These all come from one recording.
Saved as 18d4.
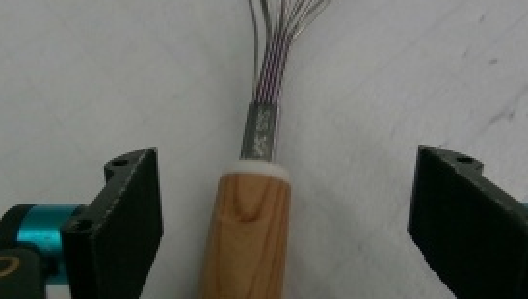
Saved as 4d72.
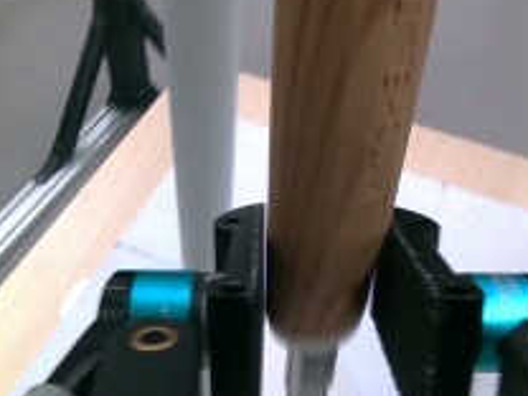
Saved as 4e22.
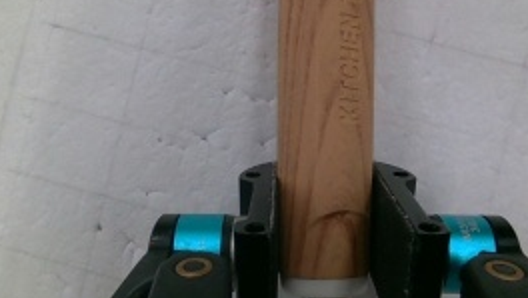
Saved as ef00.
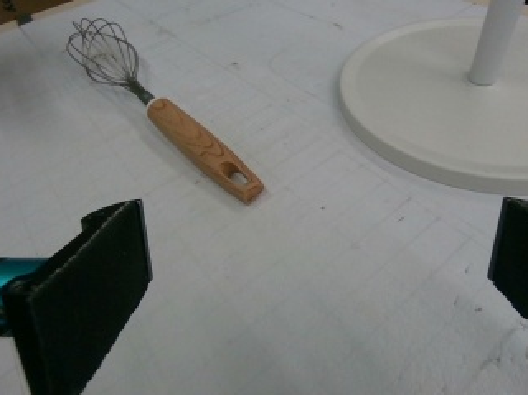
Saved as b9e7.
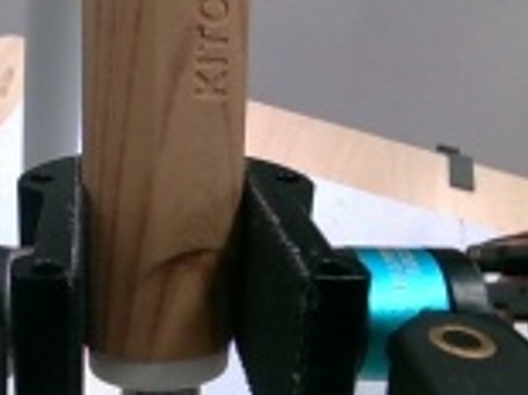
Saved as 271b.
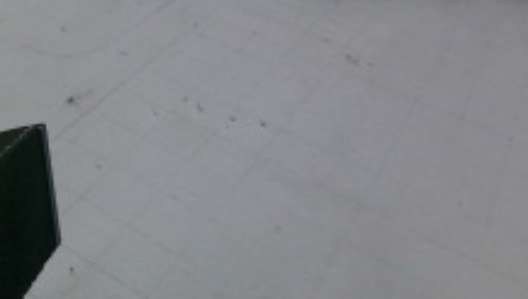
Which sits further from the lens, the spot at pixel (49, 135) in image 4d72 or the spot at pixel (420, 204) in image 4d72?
It would be the spot at pixel (49, 135) in image 4d72.
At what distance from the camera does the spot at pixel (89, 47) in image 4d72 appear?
I'd say 1309 mm.
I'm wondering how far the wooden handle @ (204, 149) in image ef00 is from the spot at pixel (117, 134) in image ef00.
96 mm or so.
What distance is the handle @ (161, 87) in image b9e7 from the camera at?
Close to 87 mm.
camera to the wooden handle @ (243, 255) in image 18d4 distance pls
Maybe 101 mm.
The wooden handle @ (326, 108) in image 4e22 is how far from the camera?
I'd estimate 81 mm.
